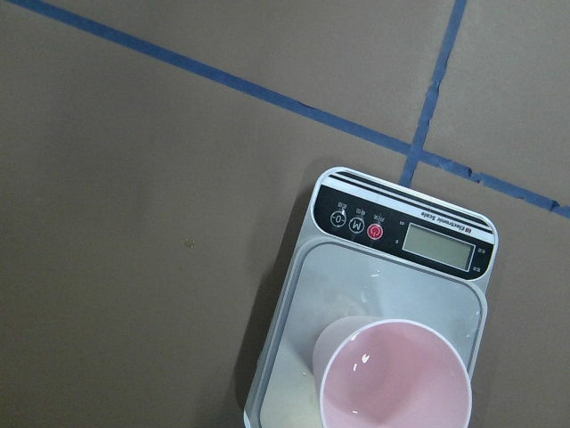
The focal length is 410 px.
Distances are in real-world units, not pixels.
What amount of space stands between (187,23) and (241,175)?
0.129m

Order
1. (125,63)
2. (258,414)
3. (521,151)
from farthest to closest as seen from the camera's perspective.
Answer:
(521,151) > (125,63) > (258,414)

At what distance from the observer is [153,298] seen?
0.310 meters

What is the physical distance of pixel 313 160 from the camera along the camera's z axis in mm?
329

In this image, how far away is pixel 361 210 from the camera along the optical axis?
309 mm

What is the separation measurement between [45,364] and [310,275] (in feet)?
0.664

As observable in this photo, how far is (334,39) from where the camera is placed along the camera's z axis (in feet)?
1.111

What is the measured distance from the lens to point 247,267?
318mm

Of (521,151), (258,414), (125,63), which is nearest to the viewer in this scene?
(258,414)

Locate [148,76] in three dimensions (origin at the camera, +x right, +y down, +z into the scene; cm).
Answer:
(-10.7, -10.9, 32.3)

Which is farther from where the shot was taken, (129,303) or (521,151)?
(521,151)

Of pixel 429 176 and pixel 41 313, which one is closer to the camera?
pixel 41 313

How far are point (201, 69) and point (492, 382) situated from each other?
0.338m

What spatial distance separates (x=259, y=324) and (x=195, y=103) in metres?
0.178

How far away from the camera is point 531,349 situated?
1.091 ft

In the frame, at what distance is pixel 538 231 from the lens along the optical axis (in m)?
0.341

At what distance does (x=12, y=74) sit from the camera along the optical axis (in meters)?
0.314

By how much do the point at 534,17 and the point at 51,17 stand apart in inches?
15.70

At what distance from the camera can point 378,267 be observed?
0.961 ft

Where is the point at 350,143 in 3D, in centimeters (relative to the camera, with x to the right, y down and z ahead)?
(5.2, -5.9, 33.3)

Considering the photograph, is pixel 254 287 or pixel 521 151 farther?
pixel 521 151

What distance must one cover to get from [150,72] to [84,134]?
0.227 feet

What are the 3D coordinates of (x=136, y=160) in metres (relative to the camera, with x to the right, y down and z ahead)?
(-0.114, -0.042, 0.317)
